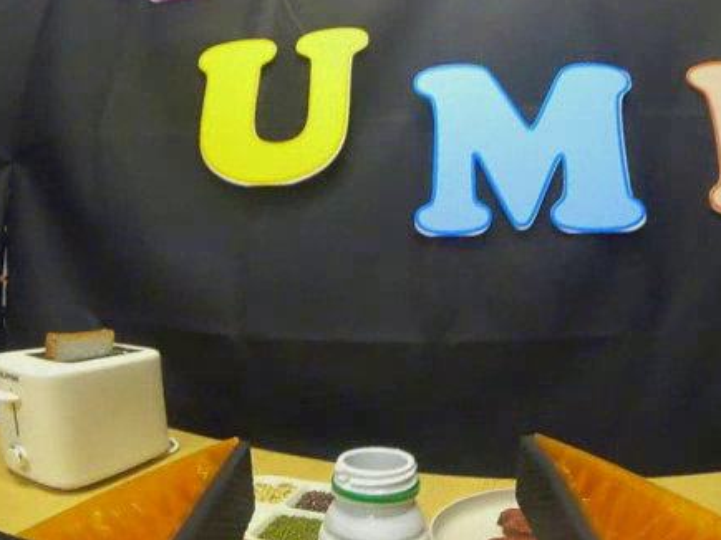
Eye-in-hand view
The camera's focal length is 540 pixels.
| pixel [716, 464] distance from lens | 67.7 centimeters |
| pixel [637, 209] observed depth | 72.5 centimeters |
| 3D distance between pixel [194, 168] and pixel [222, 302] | 27.3 centimeters |
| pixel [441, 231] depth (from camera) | 79.4 centimeters |
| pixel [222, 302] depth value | 87.1 centimeters |
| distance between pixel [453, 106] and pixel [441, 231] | 22.6 centimeters |
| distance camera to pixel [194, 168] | 90.4 centimeters |
